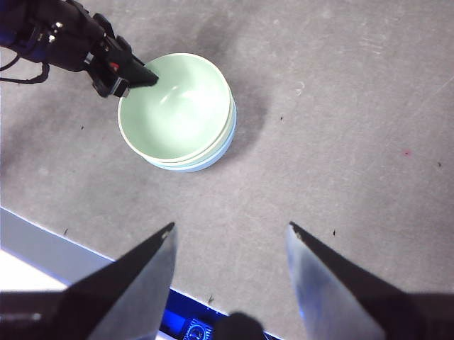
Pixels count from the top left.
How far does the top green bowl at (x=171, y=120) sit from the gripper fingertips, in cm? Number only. 32.3
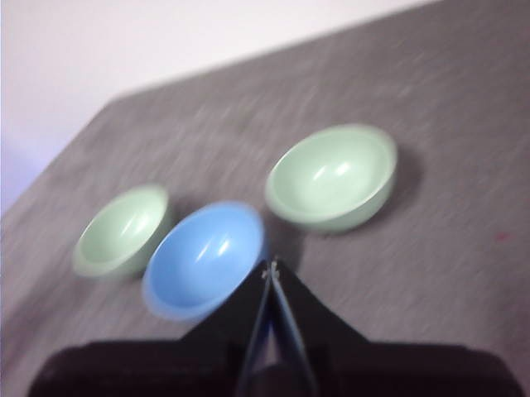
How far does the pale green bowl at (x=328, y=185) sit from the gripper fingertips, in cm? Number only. 32.3
